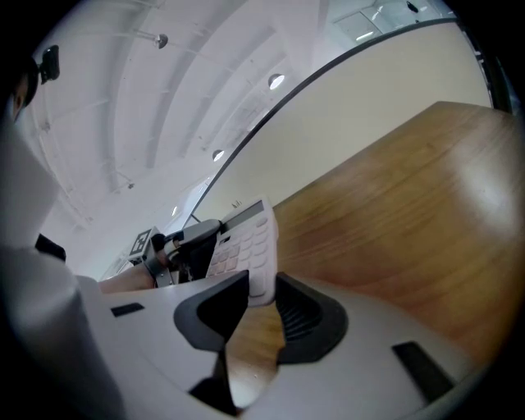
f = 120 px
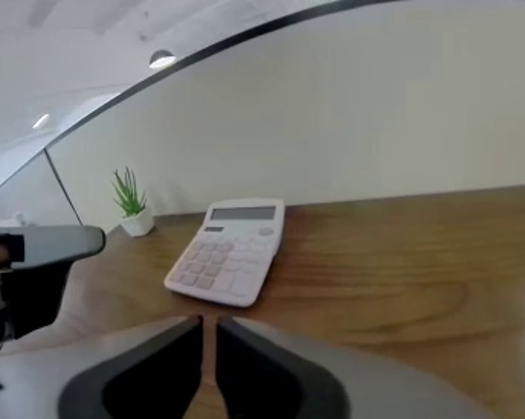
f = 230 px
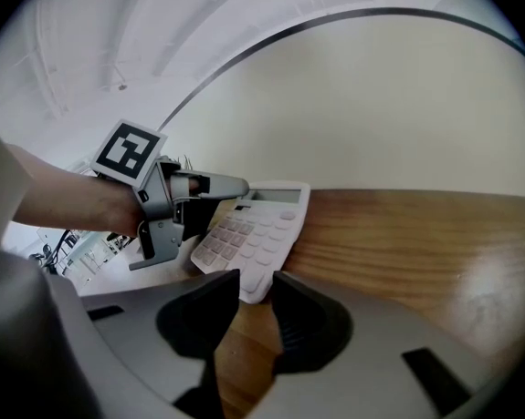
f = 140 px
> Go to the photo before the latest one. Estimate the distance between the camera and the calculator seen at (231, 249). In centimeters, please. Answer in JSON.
{"estimate_cm": 27.0}
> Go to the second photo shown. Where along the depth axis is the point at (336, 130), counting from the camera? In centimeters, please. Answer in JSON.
{"estimate_cm": 30.0}
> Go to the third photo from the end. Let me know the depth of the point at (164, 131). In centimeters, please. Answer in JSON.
{"estimate_cm": 252.5}
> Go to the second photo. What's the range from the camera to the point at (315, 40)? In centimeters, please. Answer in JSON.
{"estimate_cm": 24.9}
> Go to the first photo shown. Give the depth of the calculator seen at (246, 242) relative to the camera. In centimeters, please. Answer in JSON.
{"estimate_cm": 13.7}
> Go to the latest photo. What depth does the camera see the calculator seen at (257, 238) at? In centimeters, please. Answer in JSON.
{"estimate_cm": 15.2}
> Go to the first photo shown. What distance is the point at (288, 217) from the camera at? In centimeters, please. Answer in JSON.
{"estimate_cm": 36.9}
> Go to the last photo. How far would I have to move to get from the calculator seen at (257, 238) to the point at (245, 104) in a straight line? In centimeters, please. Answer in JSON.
{"estimate_cm": 22.3}
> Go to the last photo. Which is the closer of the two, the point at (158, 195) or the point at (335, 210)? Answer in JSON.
{"estimate": "point at (158, 195)"}
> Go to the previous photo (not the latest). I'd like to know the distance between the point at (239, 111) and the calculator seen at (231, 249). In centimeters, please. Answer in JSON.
{"estimate_cm": 19.6}
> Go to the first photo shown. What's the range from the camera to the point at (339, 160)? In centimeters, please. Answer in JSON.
{"estimate_cm": 34.6}
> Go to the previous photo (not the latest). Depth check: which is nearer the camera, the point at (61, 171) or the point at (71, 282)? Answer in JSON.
{"estimate": "point at (71, 282)"}
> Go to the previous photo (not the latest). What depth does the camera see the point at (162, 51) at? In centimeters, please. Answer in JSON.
{"estimate_cm": 348.9}
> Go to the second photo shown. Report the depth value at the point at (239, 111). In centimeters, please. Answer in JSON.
{"estimate_cm": 31.9}
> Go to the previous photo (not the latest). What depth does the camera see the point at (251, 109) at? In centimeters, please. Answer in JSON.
{"estimate_cm": 31.3}
